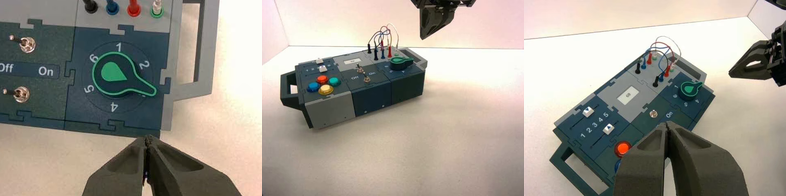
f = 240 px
Of the green knob @ (112, 75) and the point at (251, 14), the one sitting further away is the point at (251, 14).
The camera sees the point at (186, 23) at a depth of 13.2 inches.
When the point at (124, 121) and the point at (74, 140) are compared by distance to the camera, the closer is the point at (124, 121).
